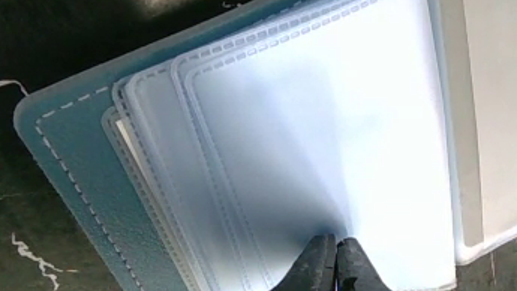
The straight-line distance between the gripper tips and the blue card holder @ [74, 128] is 7.1 cm.
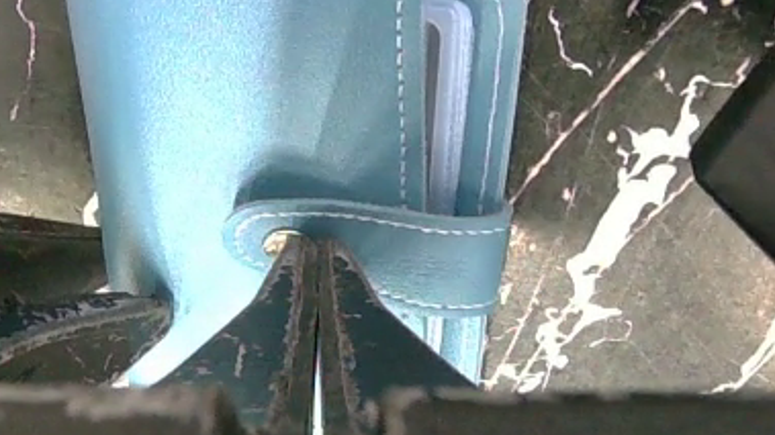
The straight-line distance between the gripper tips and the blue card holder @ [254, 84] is 3.5 cm.
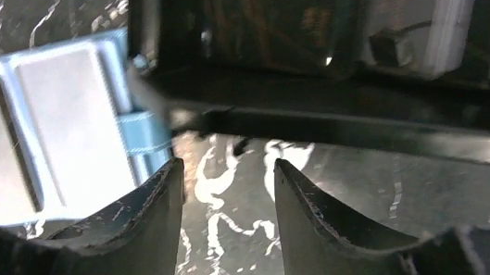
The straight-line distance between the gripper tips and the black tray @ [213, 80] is 3.7 cm.
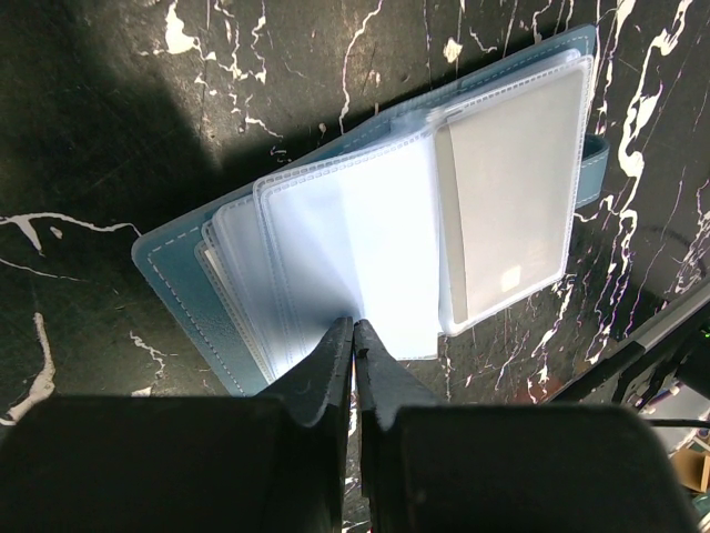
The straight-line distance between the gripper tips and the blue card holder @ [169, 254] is 6.8 cm.
